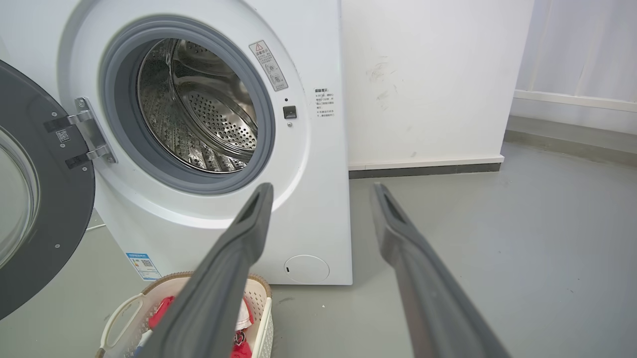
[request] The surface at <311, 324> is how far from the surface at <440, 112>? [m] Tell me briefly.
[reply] About 0.905 meters.
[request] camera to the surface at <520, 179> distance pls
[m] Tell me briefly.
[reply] Roughly 1.011 meters.
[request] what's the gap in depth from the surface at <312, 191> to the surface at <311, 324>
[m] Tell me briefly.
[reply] Estimated 0.090 meters.
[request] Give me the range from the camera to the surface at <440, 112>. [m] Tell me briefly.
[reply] The depth is 0.993 meters.
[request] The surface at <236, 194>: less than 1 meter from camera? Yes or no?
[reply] Yes.
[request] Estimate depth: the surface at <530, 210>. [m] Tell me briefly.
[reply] Its depth is about 0.844 meters.
